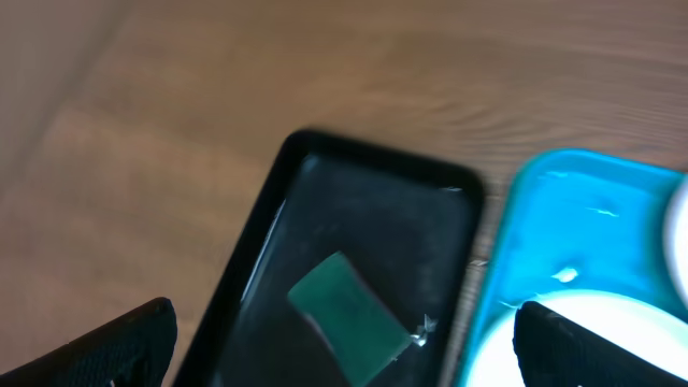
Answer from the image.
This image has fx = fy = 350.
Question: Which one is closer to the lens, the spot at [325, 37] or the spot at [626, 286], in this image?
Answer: spot at [626, 286]

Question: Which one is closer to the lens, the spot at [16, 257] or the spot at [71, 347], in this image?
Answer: spot at [71, 347]

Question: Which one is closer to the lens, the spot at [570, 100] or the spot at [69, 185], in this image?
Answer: spot at [570, 100]

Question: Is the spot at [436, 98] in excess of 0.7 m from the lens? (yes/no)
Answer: No.

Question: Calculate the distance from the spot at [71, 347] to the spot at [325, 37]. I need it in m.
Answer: 0.405

